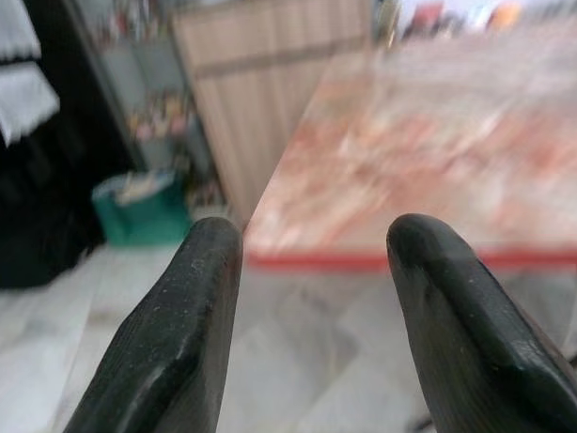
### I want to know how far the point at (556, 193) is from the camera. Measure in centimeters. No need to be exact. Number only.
29

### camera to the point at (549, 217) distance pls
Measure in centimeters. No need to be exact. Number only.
27

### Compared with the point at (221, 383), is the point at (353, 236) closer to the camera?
No.

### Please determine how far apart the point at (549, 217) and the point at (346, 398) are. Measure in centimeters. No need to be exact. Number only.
79

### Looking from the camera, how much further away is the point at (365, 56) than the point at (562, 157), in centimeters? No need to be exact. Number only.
52

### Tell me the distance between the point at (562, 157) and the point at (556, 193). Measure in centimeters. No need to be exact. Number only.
7

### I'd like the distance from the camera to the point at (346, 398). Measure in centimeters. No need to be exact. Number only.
92

